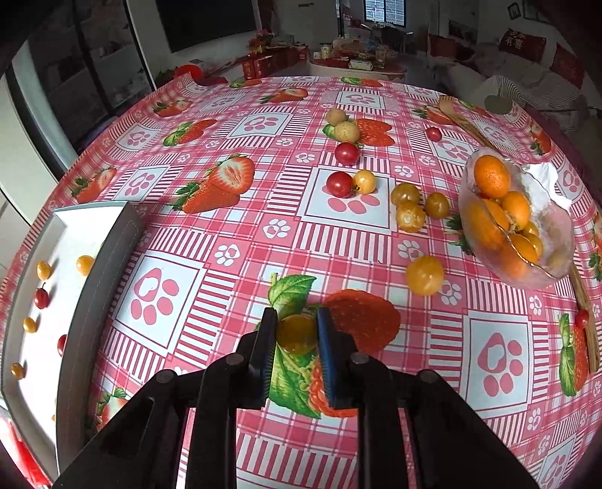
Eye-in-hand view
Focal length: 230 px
**How far is the surface at [188, 240] away from the surface at [416, 83]? (Unit: inches)**
120.2 inches.

**I want to know how far the surface at [233, 114] is from the camera. (Unit: inches)**
12.2 inches.

**Is it the case that the surface at [102, 294] is closer to the camera than the surface at [130, 278]? True or false?**
True.

**Please compute the straight-line distance between the surface at [377, 262] and the surface at [130, 278]. (Unit: inches)**
7.7 inches.

**Please report the distance between the lens and the surface at [416, 83]. (Unit: inches)**
73.6 inches.

